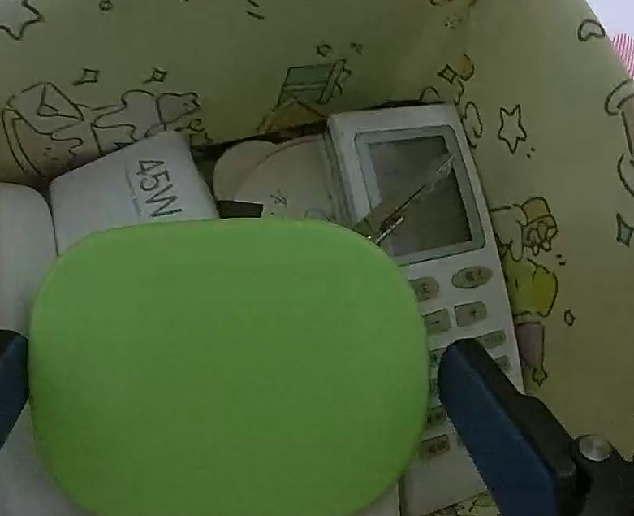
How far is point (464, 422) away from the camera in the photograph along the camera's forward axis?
4.05 inches

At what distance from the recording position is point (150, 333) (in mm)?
104

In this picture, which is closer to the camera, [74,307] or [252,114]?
[74,307]

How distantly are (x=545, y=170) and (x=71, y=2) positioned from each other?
12.2 cm

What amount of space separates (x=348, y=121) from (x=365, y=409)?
81 millimetres

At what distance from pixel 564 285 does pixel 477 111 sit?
0.192 ft

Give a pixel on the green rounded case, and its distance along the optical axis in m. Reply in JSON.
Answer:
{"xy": [227, 374], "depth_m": 0.104}

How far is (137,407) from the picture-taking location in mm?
99

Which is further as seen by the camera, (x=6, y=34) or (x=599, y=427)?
(x=599, y=427)

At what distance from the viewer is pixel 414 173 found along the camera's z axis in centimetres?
14.4

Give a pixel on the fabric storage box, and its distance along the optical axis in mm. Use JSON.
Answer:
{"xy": [145, 50], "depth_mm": 105}

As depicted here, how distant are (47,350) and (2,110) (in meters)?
0.062

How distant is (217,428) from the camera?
0.331ft

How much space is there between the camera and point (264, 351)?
0.347 feet

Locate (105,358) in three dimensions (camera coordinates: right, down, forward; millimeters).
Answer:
(-45, 23, 101)

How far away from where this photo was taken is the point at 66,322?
4.00 inches

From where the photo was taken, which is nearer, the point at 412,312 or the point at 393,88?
the point at 412,312

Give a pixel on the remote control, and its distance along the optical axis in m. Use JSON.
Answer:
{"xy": [431, 219], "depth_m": 0.142}

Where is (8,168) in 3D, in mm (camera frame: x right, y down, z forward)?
(-93, -25, 129)

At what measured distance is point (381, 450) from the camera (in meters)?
0.106
